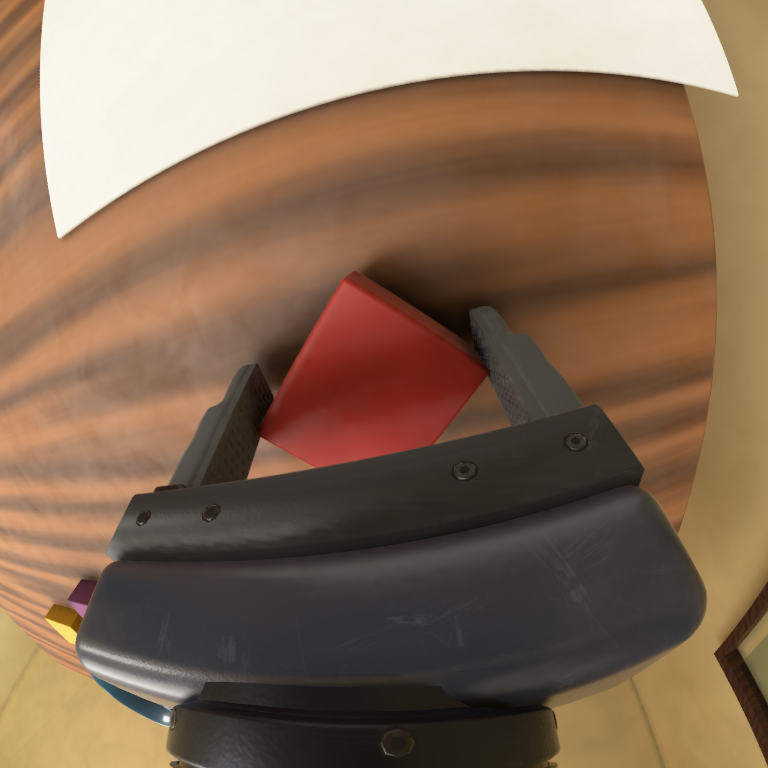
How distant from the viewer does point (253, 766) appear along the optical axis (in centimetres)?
2.1

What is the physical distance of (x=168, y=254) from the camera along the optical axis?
14.5 cm

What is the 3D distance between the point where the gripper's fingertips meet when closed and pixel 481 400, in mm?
60

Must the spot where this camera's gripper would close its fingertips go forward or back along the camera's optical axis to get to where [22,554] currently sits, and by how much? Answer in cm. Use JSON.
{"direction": "forward", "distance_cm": 10.3}

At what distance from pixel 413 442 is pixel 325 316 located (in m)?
0.056

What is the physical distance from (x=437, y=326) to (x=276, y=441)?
76 millimetres

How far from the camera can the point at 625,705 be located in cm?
131.4

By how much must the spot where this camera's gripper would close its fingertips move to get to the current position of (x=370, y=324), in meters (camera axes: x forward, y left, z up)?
(-0.035, -0.004, 0.008)

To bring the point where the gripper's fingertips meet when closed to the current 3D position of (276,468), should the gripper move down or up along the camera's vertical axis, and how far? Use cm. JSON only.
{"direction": "down", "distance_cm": 5.7}

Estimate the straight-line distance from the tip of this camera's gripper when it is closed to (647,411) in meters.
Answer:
0.160

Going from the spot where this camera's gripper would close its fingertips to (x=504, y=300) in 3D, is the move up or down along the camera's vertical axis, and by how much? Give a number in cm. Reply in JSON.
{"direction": "up", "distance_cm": 2.4}

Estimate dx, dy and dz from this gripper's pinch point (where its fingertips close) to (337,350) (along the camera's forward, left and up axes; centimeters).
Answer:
(-3.2, 0.8, -0.1)

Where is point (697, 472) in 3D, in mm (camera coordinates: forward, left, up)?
(1031, -1202, -339)

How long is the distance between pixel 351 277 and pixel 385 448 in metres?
0.063

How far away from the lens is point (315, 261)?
148mm

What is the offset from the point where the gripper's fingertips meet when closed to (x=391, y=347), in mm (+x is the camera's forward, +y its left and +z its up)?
(-33, -11, 0)

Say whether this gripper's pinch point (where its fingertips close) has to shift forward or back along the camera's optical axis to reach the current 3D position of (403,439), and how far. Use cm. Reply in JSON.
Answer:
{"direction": "back", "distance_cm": 2.0}

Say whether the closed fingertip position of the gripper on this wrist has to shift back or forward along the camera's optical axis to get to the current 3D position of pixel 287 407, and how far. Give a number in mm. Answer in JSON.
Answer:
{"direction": "back", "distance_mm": 24}

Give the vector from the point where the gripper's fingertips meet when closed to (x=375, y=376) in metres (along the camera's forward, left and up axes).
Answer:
(-0.029, -0.005, -0.009)

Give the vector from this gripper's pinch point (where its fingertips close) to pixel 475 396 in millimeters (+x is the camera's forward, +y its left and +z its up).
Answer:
(15, -51, -18)
